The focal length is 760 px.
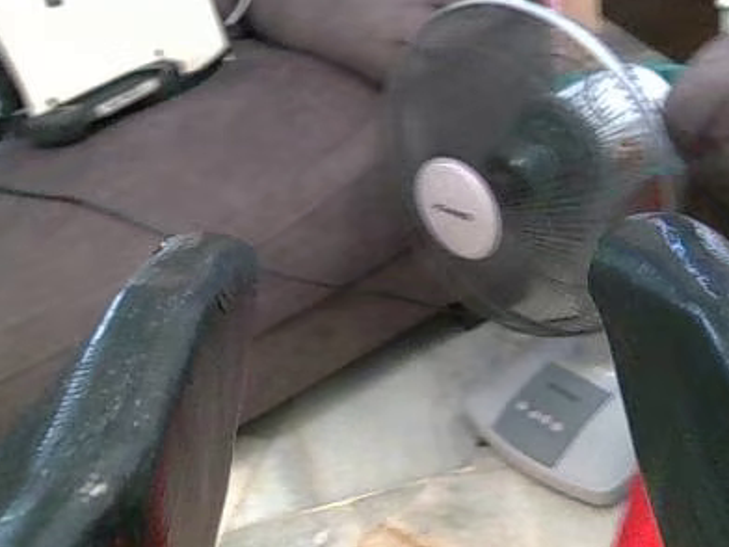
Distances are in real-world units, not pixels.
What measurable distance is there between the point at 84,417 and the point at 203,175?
766 millimetres

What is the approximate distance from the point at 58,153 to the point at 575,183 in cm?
57.1

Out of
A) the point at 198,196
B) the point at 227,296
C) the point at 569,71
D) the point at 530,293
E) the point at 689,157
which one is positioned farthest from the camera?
the point at 198,196

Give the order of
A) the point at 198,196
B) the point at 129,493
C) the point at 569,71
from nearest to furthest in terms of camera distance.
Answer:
the point at 129,493 → the point at 569,71 → the point at 198,196

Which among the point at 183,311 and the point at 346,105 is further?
the point at 346,105

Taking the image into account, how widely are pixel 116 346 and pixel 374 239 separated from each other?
31.61 inches

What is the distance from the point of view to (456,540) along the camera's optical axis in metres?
0.846

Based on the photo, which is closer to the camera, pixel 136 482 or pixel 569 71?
pixel 136 482

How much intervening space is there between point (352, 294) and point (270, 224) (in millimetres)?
160

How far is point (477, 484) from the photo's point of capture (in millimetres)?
894

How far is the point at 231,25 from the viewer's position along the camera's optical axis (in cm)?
113.0

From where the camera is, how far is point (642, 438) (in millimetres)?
91

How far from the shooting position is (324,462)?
966 millimetres

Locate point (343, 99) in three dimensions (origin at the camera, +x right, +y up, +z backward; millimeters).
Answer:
(-25, 200, -856)

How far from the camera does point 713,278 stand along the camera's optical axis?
0.076 metres

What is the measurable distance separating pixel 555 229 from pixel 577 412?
1.072 feet

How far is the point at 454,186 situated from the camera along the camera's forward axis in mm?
659

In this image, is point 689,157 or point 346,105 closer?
point 689,157

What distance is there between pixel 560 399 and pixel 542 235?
1.065 feet

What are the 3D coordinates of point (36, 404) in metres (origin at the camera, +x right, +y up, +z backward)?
(-0.028, -0.011, -0.066)

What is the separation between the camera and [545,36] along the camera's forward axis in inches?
23.22

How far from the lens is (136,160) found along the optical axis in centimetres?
81.7

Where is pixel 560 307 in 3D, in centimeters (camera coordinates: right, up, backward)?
(17.8, -3.1, -68.7)
